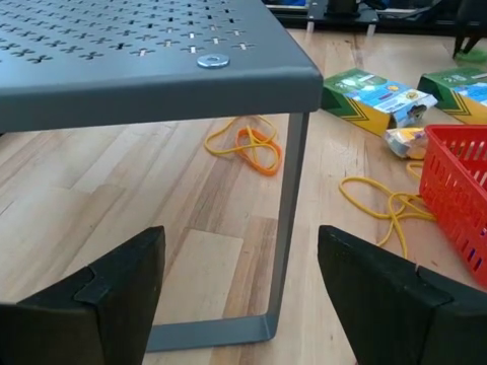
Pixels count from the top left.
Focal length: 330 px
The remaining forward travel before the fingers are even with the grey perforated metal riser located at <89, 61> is 1.0 centimeters.
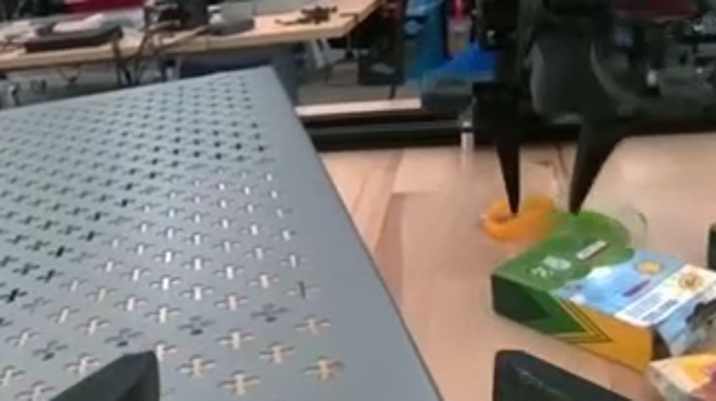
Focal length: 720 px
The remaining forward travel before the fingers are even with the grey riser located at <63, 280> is 7.8 centimeters.
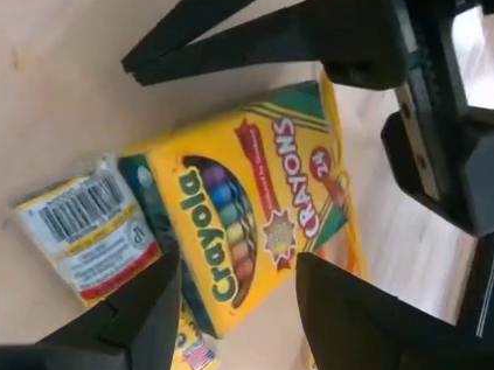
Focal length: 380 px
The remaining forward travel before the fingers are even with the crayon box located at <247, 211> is 3.5 centimeters.
